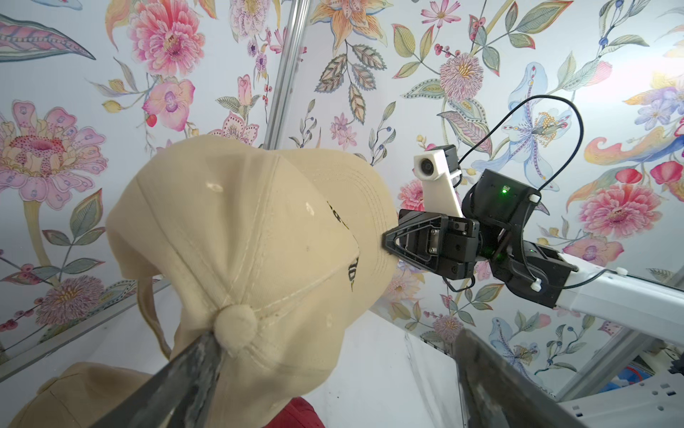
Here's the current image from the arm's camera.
Is the tan cap at (260, 228) beyond where the jaws end up after a 5 cm advance along their pointing direction? Yes or no?
Answer: no
Alignment to the tan cap at (260, 228), two components please: lateral and vertical. [cm]
Answer: left by 3.4 cm / up by 3.5 cm
